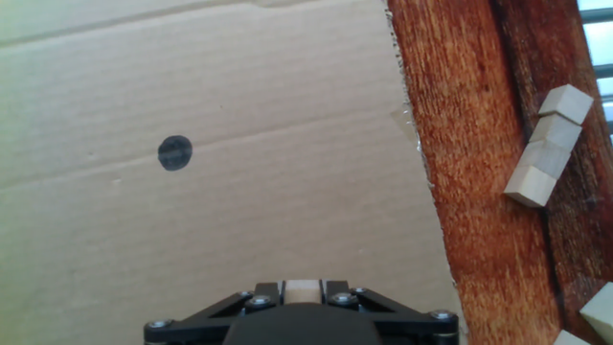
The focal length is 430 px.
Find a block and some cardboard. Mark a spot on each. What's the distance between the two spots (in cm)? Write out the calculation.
Block: at (567, 102), depth ~ 27.9 cm
Cardboard: at (137, 240), depth ~ 27.1 cm
Difference in the image plane ~ 28.6 cm
Depth difference = 27.9 - 27.1 = 0.8 cm
Distance = sqrt(difference in the image plane**2 + depth difference**2) = sqrt(28.6**2 + 0.8**2) = 28.6 cm
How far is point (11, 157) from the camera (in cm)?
27.0
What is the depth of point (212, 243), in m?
0.273
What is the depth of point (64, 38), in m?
0.276
